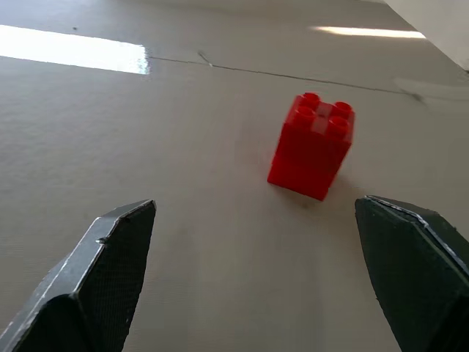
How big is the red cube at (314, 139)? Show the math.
Physical size ≈ 5.2 cm
Edges: (296, 192), (328, 102)
Size in the image = √((328 − 296)² + (192 − 102)²) = 96 px
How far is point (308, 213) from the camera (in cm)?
15.4
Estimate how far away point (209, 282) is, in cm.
11.4
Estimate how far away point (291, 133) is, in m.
0.143
